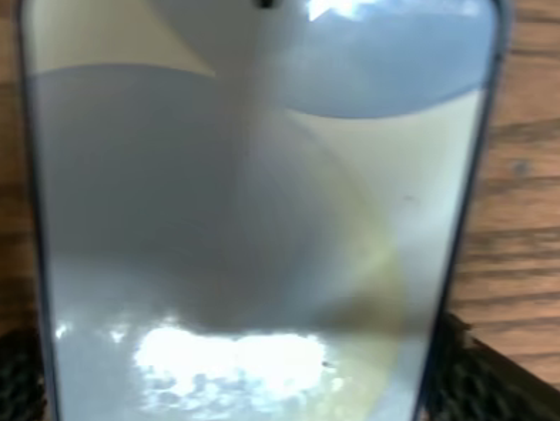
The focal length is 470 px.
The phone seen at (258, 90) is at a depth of 7.0 centimetres.
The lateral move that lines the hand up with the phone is 0.7 centimetres right.
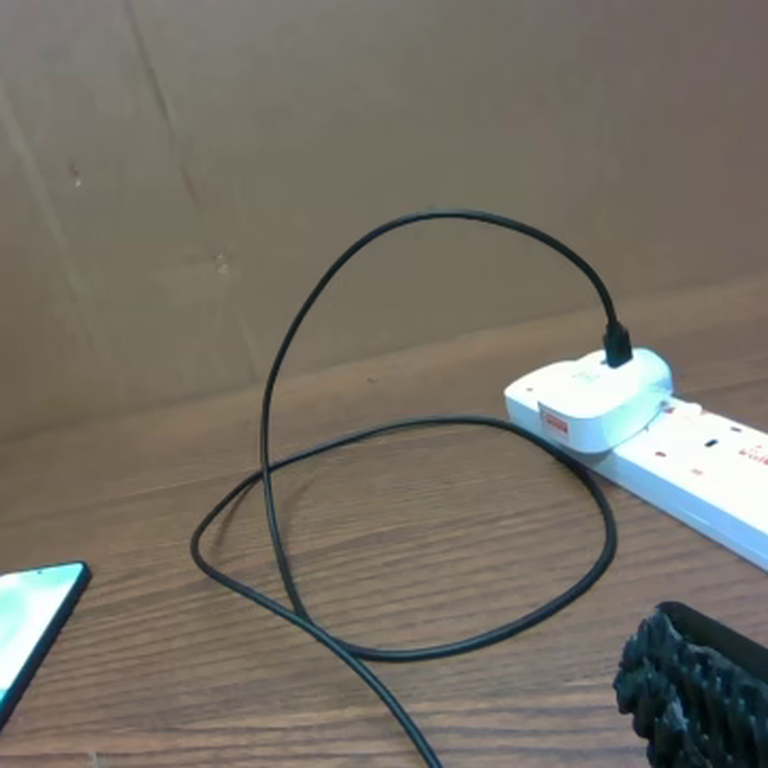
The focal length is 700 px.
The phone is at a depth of 43.1 centimetres.
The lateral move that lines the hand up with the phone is 18.0 centimetres left.
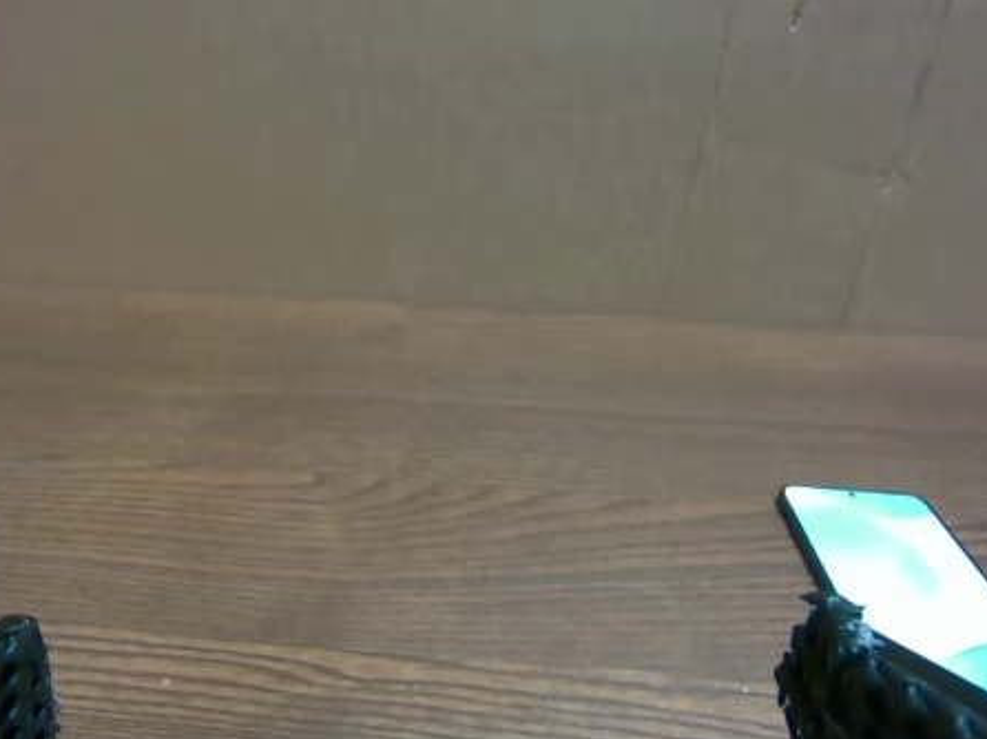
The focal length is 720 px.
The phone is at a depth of 34.5 centimetres.
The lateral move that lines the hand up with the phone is 23.7 centimetres right.
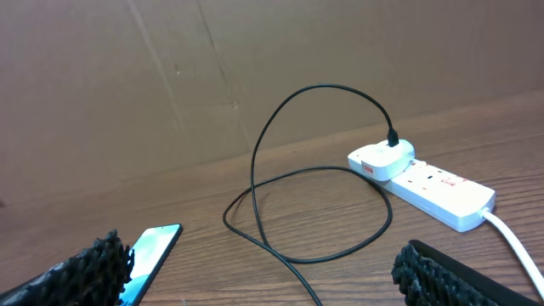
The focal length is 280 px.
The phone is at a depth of 42.4 centimetres.
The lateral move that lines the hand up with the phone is 18.4 centimetres left.
